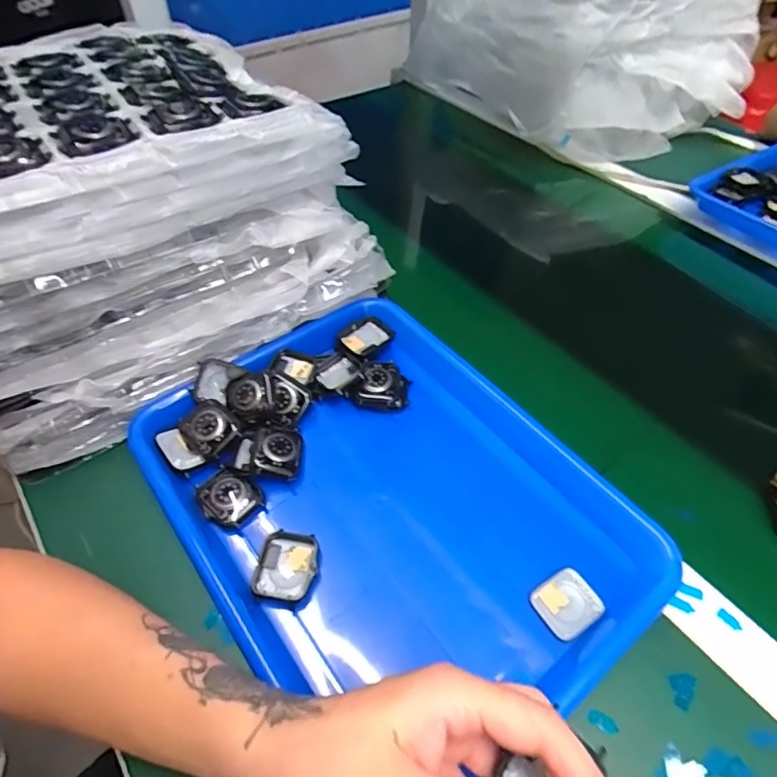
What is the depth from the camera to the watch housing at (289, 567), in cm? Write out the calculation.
Edges: (284, 531), (284, 602)
Physical span across the line of sight ≈ 4.6 cm
Apparent span = 602 − 531 = 71 px
Focal length ≈ 510 px
Distance = focal length × physical span ÷ apparent span = 510 × 4.6 ÷ 71 = 33.0 cm
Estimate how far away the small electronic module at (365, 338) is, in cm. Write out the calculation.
Edges: (345, 351), (384, 326)
Physical span across the line of sight ≈ 4.2 cm
Apparent span = √((384 − 345)² + (351 − 326)²) = 46 px
Distance = focal length × physical span ÷ apparent span = 510 × 4.2 ÷ 46 = 46.6 cm
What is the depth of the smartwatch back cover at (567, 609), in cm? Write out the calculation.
Edges: (547, 579), (587, 629)
Physical span across the line of sight ≈ 4.1 cm
Apparent span = √((587 − 547)² + (629 − 579)²) = 64 px
Distance = focal length × physical span ÷ apparent span = 510 × 4.1 ÷ 64 = 32.7 cm
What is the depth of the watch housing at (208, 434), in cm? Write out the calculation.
Edges: (227, 409), (188, 449)
Physical span across the line of sight ≈ 4.2 cm
Apparent span = √((227 − 188)² + (449 − 409)²) = 56 px
Distance = focal length × physical span ÷ apparent span = 510 × 4.2 ÷ 56 = 38.2 cm
